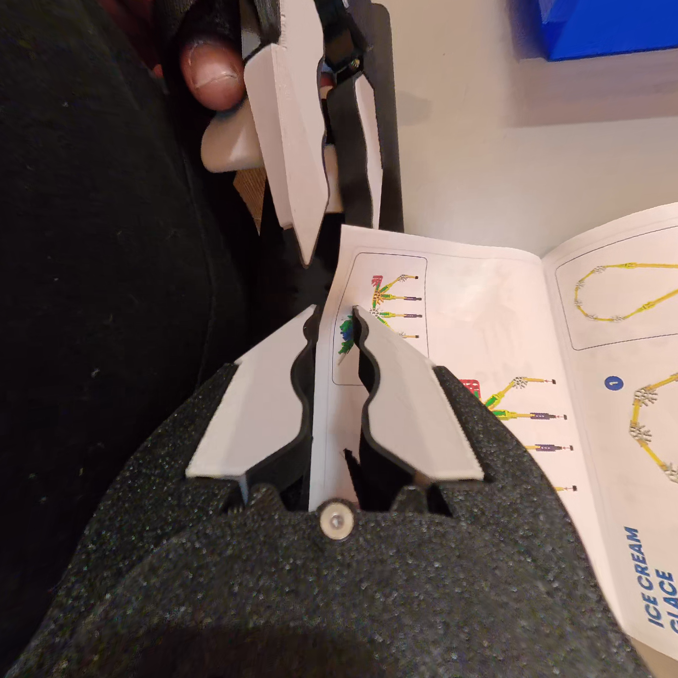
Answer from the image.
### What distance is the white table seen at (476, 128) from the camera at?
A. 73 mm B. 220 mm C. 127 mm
B

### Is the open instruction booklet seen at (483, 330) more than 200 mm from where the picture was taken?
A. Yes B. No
B

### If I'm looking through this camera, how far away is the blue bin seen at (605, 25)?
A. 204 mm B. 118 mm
A

